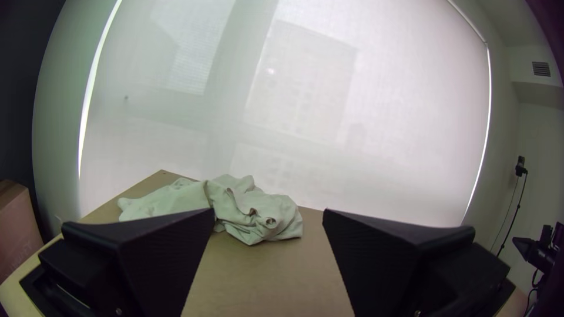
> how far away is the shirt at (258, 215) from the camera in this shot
about 0.327 metres
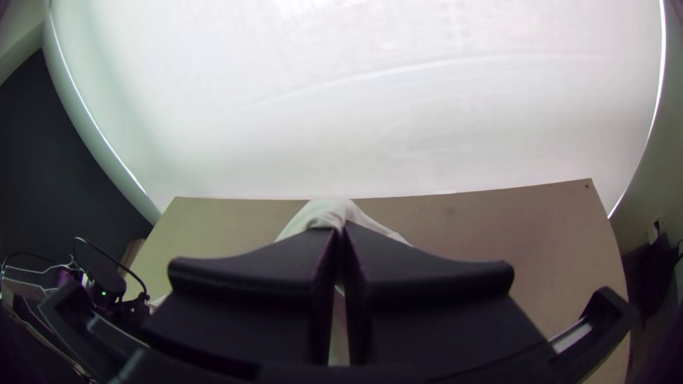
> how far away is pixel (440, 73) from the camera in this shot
about 0.315 metres
